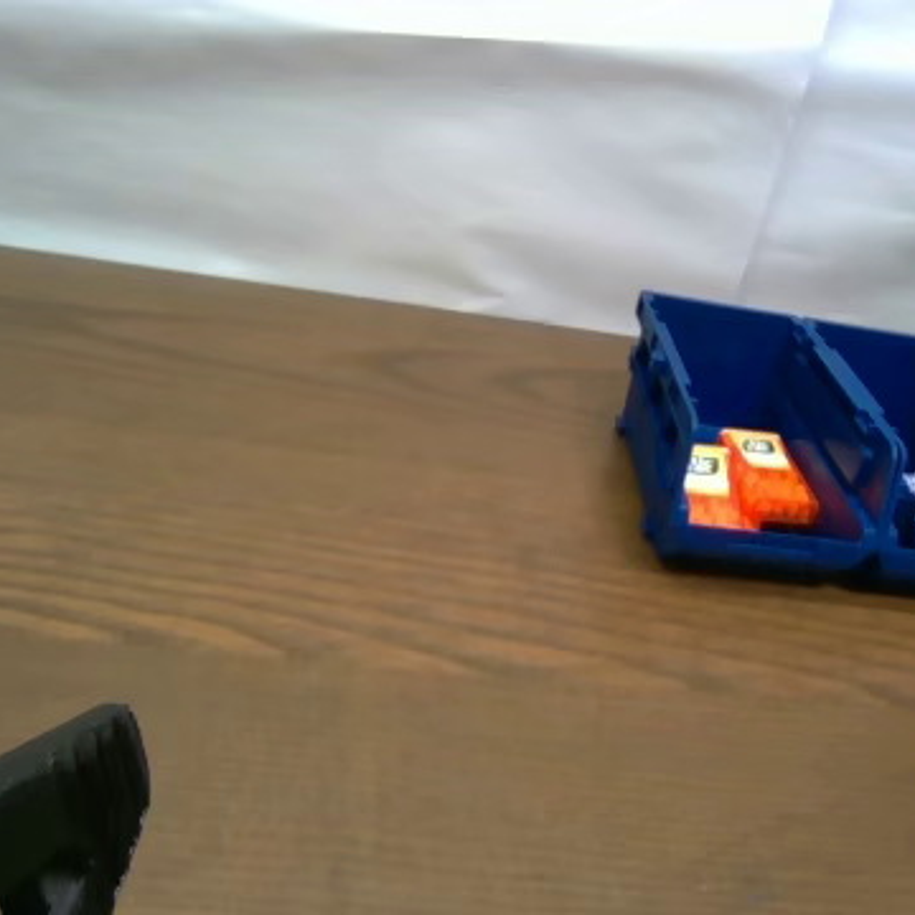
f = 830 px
**What's the sideways correction so the jaws line up with the orange box near <773, 491>? A rough figure will do. Use a full sentence.**
The lateral offset of the orange box near <773, 491> from the gripper fingertips is 4 inches to the right.

**How far should the end effector advance along its axis to be level with the orange box near <773, 491>? A rough figure will do. Use a full sentence.**
In the gripper's forward direction, the gap from the tips to the orange box near <773, 491> measures 11 inches.

